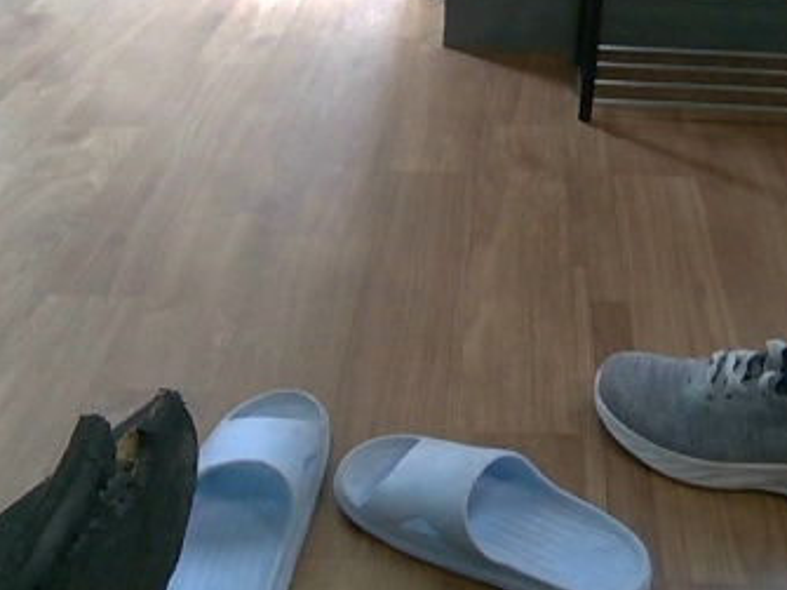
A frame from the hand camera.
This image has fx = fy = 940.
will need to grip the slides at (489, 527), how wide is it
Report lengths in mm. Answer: about 92mm
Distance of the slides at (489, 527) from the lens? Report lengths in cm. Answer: about 66.1cm
